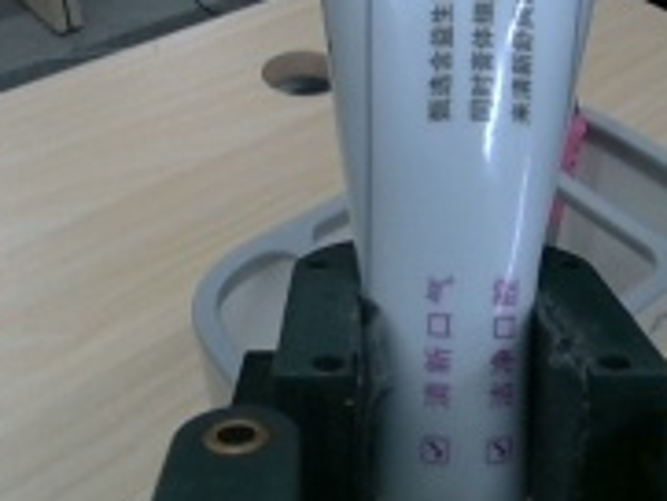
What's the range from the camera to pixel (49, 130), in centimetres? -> 43 centimetres
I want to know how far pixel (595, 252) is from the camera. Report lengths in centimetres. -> 23 centimetres
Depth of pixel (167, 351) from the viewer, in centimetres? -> 32 centimetres
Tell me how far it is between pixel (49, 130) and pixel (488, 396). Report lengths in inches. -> 15 inches
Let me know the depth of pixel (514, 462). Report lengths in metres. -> 0.09 metres
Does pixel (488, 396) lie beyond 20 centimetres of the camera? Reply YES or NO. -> NO
